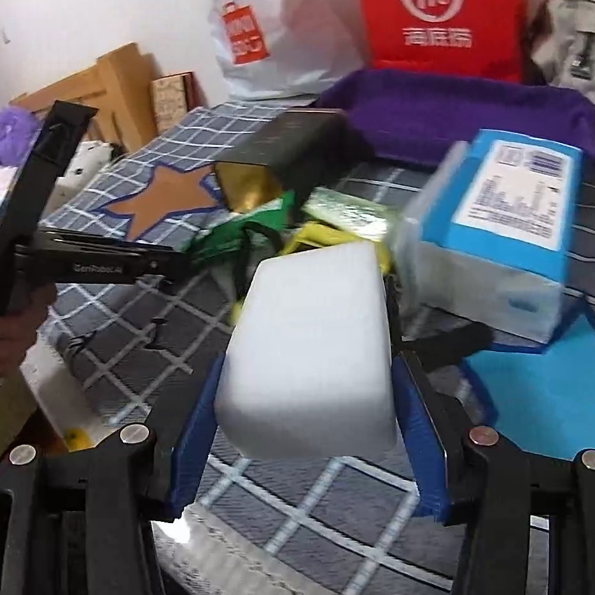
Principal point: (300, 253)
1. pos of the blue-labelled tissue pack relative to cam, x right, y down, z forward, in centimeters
[10.4, -1.0, 19.6]
